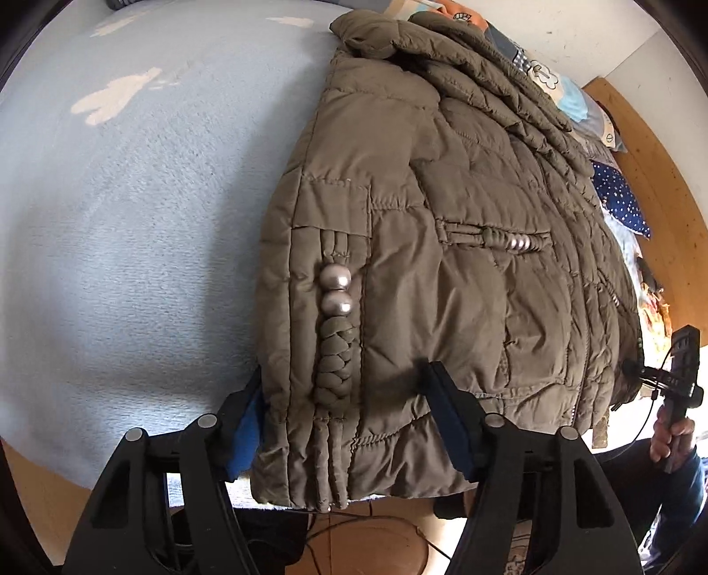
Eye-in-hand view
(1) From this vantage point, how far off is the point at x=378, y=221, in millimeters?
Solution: 116 mm
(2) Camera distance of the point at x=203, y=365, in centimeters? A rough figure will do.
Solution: 11 cm
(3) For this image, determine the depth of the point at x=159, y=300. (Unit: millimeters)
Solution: 105 mm
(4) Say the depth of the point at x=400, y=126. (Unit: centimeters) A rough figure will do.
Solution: 15 cm
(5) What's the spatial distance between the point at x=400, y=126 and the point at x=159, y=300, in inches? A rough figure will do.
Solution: 7 in
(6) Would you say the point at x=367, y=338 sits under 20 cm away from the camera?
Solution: yes
